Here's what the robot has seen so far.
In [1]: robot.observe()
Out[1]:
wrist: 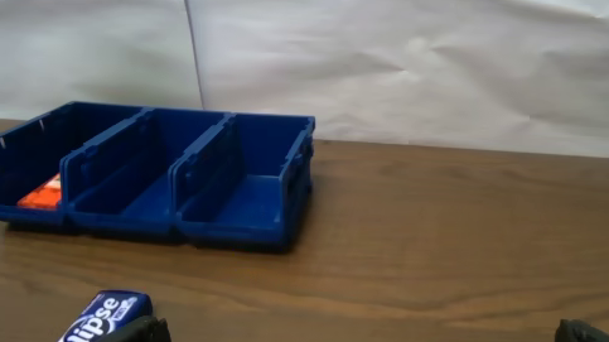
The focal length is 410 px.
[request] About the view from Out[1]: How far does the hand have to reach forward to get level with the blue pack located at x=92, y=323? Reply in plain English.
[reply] Looking down the gripper's axis, the fingertips are behind the blue pack located at x=92, y=323 by 4.9 in.
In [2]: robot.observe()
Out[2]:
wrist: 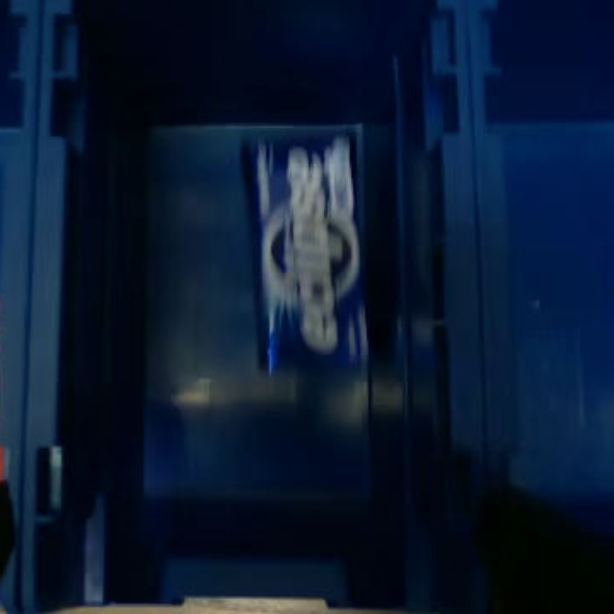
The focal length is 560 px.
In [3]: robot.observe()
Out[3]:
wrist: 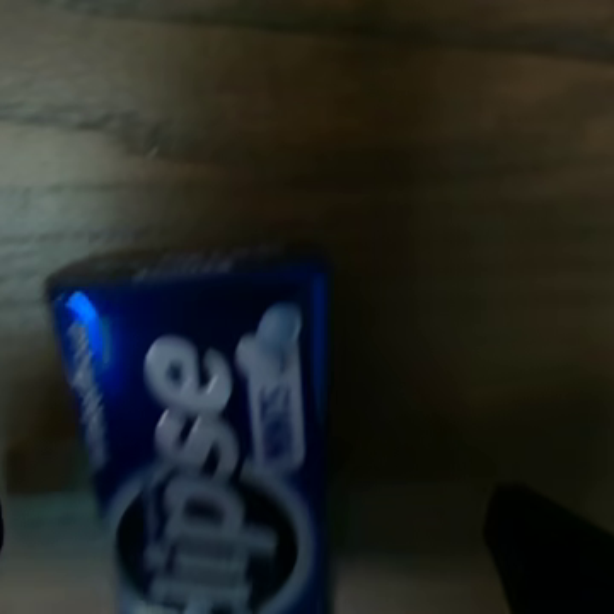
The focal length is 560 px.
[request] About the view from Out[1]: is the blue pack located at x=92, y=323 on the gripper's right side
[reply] No.
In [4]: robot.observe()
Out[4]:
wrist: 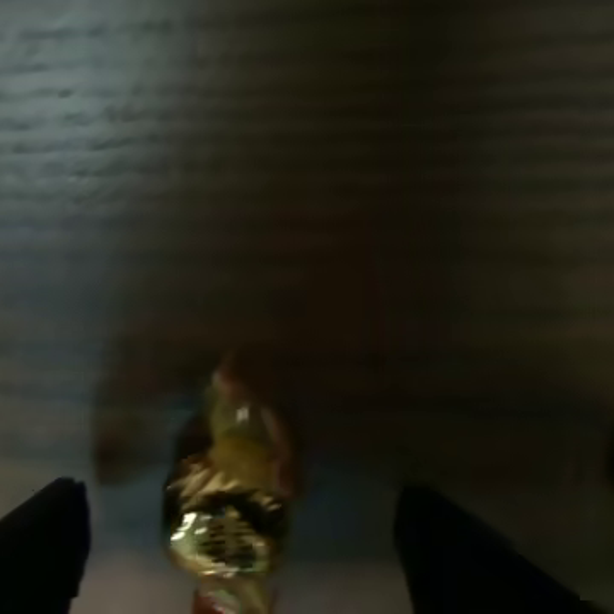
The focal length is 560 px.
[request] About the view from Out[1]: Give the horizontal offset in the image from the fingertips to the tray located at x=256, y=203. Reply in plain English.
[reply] The left-right offset of the tray located at x=256, y=203 with respect to the end effector is 5.0 in to the left.
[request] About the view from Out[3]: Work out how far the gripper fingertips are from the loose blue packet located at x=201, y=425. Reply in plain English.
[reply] The straight-line distance between the gripper tips and the loose blue packet located at x=201, y=425 is 1.1 in.
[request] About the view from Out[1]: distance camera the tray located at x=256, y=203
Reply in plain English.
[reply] The estimated depth of the tray located at x=256, y=203 from the camera is 17.9 in.
